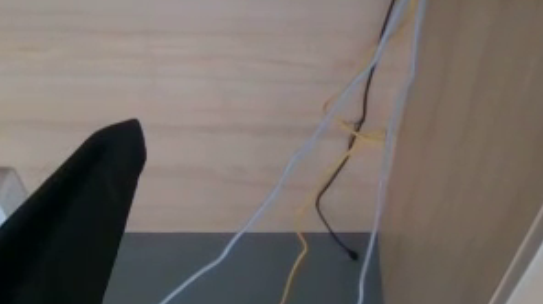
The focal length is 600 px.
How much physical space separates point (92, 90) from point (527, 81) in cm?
74.0

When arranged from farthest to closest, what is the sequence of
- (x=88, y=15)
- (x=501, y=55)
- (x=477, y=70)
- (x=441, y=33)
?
(x=88, y=15), (x=441, y=33), (x=477, y=70), (x=501, y=55)

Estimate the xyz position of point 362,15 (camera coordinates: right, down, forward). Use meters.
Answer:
(0.135, -0.202, 0.894)

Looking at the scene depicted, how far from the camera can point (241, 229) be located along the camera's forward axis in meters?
1.300

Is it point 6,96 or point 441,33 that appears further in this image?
point 6,96

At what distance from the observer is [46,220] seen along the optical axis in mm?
102

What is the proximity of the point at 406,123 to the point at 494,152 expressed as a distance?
40.3 cm

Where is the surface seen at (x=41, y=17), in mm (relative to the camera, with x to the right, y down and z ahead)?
(-334, -197, 936)

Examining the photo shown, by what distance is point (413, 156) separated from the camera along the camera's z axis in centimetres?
92.8

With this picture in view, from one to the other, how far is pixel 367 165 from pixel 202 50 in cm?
37.5

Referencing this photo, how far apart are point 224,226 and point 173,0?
21.45 inches

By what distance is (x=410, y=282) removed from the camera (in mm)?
940

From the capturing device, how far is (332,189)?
3.876 feet

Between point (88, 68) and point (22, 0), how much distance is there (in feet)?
0.454

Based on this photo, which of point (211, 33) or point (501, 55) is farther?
point (211, 33)

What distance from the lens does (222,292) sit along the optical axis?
121.9 centimetres

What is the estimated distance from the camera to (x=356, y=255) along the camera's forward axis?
1253 mm

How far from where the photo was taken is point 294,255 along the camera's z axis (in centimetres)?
125.8

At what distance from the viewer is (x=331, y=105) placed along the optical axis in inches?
40.37

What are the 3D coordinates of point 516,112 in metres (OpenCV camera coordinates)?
(0.217, -0.035, 0.520)

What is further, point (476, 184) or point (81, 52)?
point (81, 52)

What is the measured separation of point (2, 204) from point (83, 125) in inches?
8.38

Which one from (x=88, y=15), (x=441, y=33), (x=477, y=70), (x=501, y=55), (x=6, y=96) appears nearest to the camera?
(x=501, y=55)
